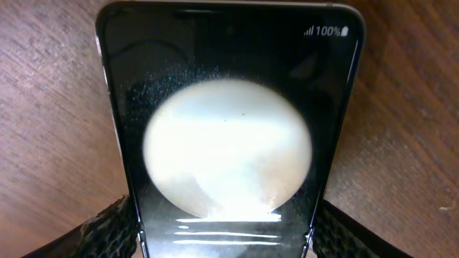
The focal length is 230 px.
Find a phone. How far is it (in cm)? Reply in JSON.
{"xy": [230, 72], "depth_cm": 6.4}
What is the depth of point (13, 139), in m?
0.11
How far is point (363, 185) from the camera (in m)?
0.09
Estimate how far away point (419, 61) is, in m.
0.07
